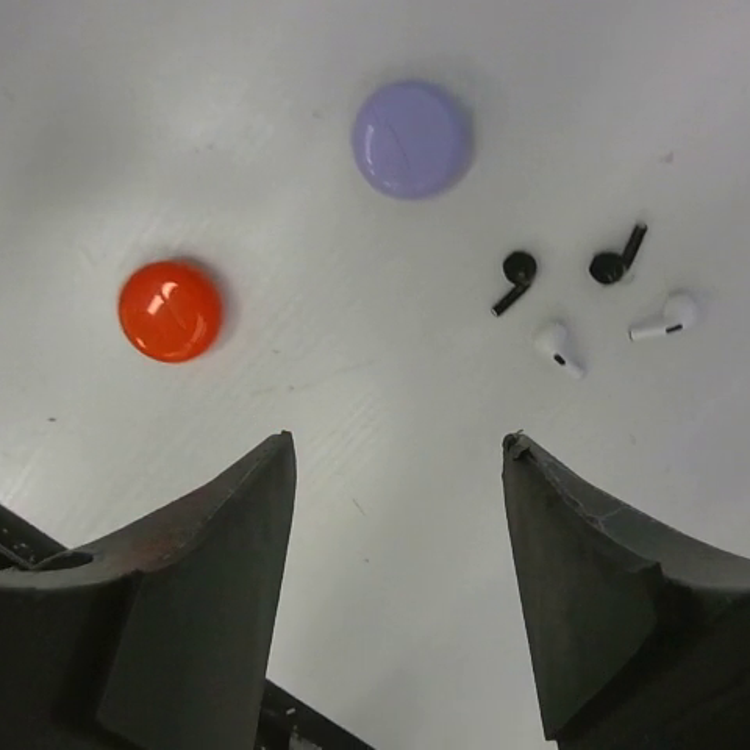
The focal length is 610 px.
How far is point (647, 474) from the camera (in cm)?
32.2
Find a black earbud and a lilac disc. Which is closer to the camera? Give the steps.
Black earbud: pixel (610, 266), depth ≈ 28.3 cm
Lilac disc: pixel (411, 136), depth ≈ 25.7 cm
Comparison: 25.7 < 28.3
Closer: lilac disc
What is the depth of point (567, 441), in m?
0.317
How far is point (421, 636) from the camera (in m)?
0.357
